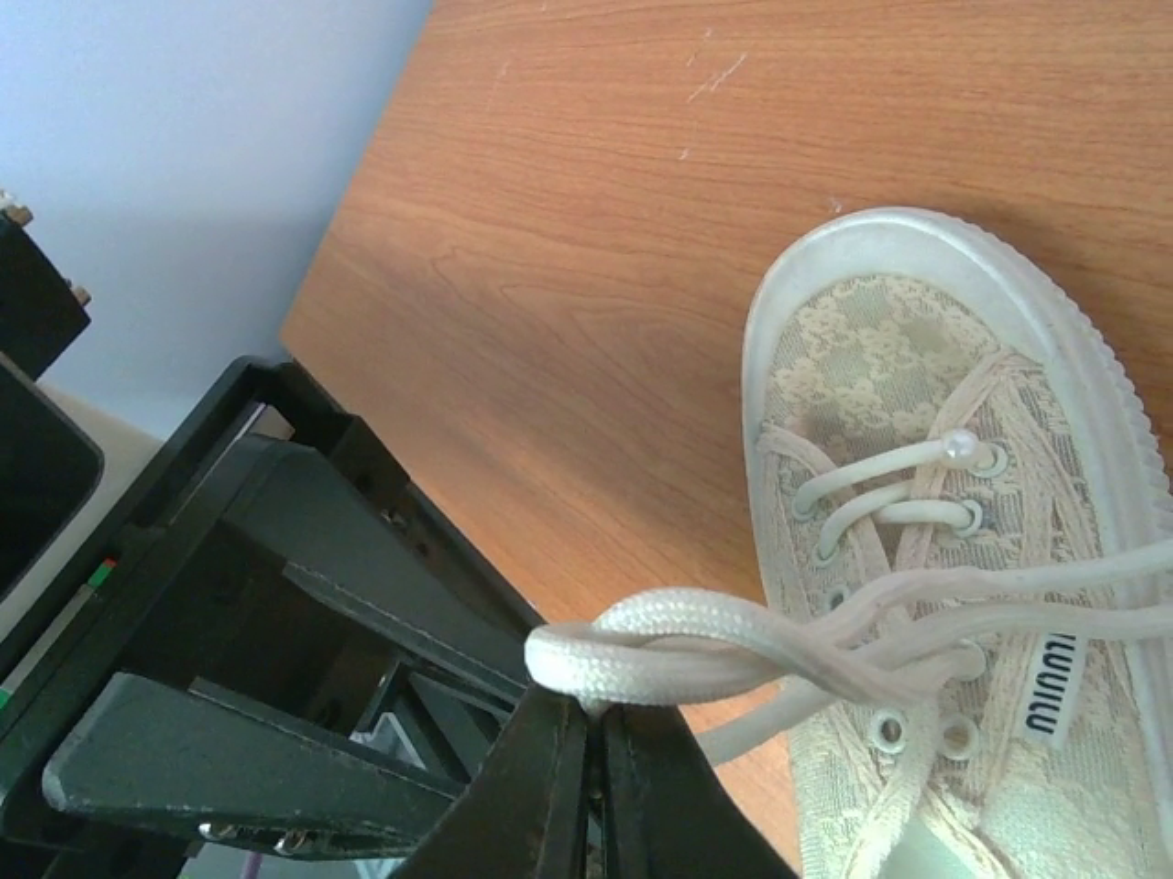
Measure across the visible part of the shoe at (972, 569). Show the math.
True size ≈ 13.5 cm
Edge pixels: (801, 831), (1111, 358)
Apparent size = sqrt((1111 - 801)^2 + (831 - 358)^2) = 566 px
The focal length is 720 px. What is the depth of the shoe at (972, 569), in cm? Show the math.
Distance from the camera = focal length * true size / apparent size = 720 * 13.5 / 566 = 17.2 cm
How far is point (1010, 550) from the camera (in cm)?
15.5
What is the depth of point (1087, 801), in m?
0.130
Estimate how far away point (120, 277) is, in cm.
57.9
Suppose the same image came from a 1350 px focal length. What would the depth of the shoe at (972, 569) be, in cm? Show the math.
Distance from the camera = focal length * true size / apparent size = 1350 * 13.5 / 566 = 32.2 cm
